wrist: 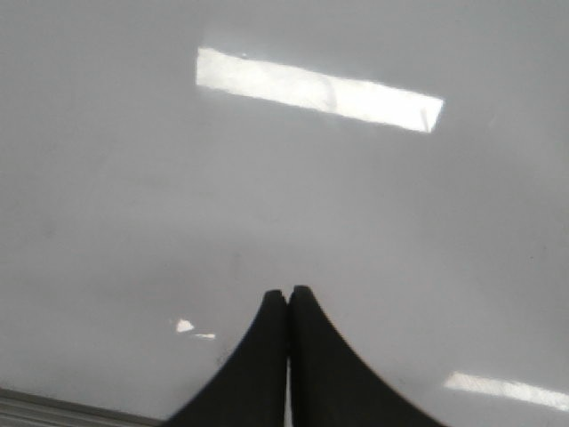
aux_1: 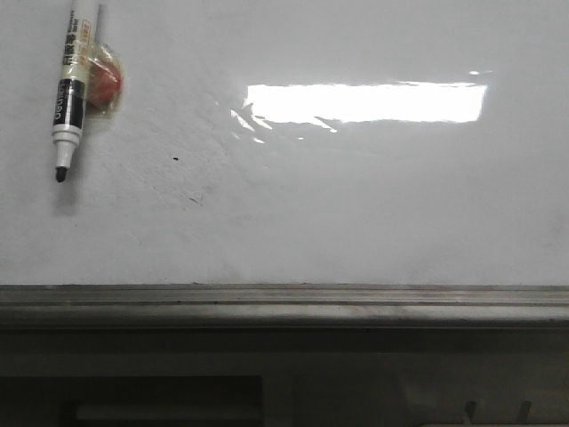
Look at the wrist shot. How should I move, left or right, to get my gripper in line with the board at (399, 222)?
right
